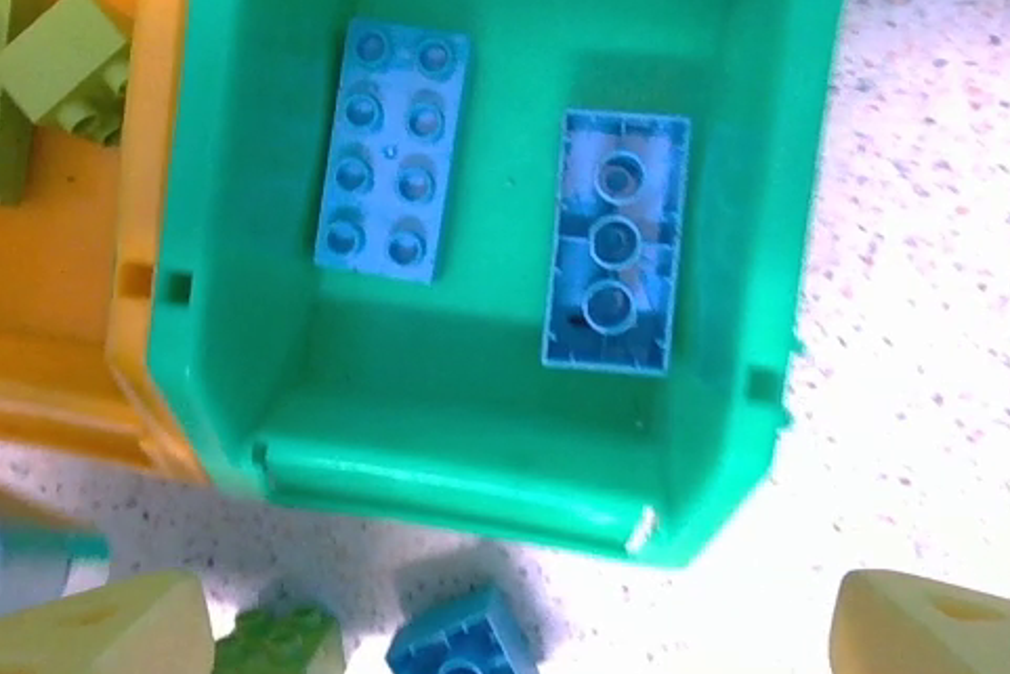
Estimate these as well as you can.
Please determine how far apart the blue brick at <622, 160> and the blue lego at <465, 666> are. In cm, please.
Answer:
14.0
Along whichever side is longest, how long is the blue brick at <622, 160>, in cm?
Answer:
6.4
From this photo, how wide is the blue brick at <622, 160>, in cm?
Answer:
3.1
